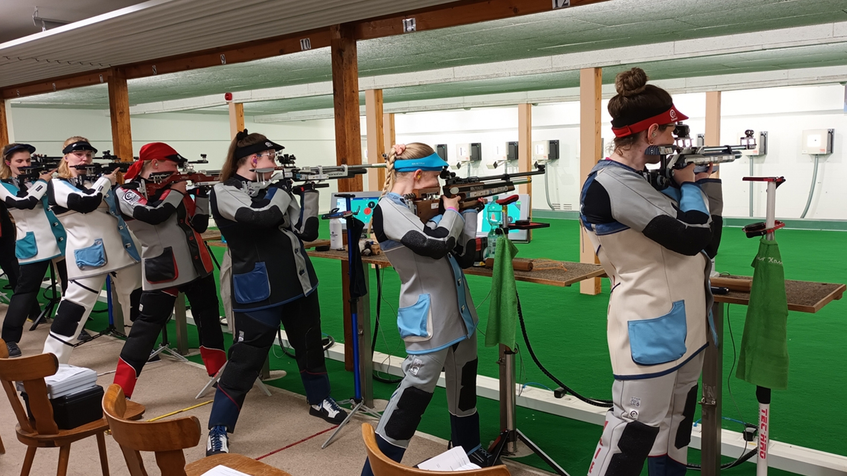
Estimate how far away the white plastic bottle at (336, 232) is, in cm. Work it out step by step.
Endpoints: (336, 218), (337, 250)
Actual span ≈ 22.3 cm
Span in the image = √((337 - 336)² + (250 - 218)²) = 32 px
Focal length ≈ 640 px
Distance = focal length × actual span / span in the image = 640 × 22.3 / 32 = 446.0 cm
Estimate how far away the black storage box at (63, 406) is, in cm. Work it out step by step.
Endpoints: (26, 411), (101, 404)
Actual span ≈ 33.1 cm
Span in the image = √((101 - 26)² + (411 - 404)²) = 75 px
Distance = focal length × actual span / span in the image = 640 × 33.1 / 75 = 282.5 cm
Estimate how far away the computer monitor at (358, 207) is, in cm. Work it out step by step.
Endpoints: (331, 200), (378, 200)
Actual span ≈ 34.5 cm
Span in the image = 378 - 331 = 47 px
Distance = focal length × actual span / span in the image = 640 × 34.5 / 47 = 469.8 cm
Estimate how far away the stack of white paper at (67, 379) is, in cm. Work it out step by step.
Endpoints: (46, 386), (96, 373)
Actual span ≈ 23.5 cm
Span in the image = √((96 - 46)² + (386 - 373)²) = 52 px
Distance = focal length × actual span / span in the image = 640 × 23.5 / 52 = 289.2 cm
